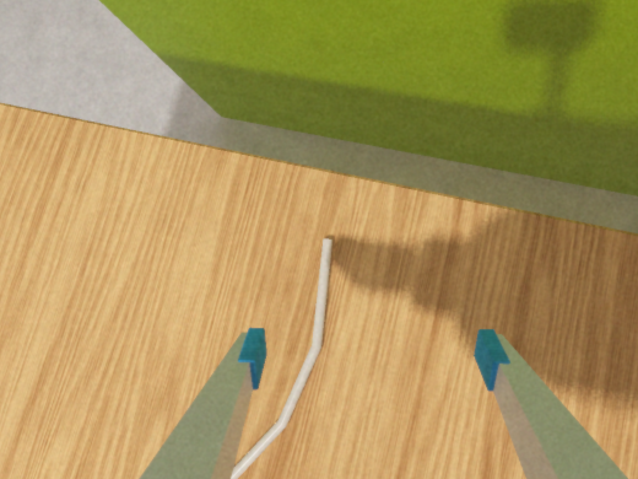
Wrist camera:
Operator: quick check: the surface at <299, 81> or the surface at <335, 346> closer to cam?
a. the surface at <335, 346> b. the surface at <299, 81>
Robot: a. the surface at <335, 346>
Operator: quick check: the surface at <92, 47> or the surface at <376, 447> closer to cam?
a. the surface at <92, 47> b. the surface at <376, 447>
Robot: b. the surface at <376, 447>
Operator: quick check: the surface at <247, 129> or the surface at <546, 278> closer to cam?
a. the surface at <546, 278> b. the surface at <247, 129>
Robot: a. the surface at <546, 278>
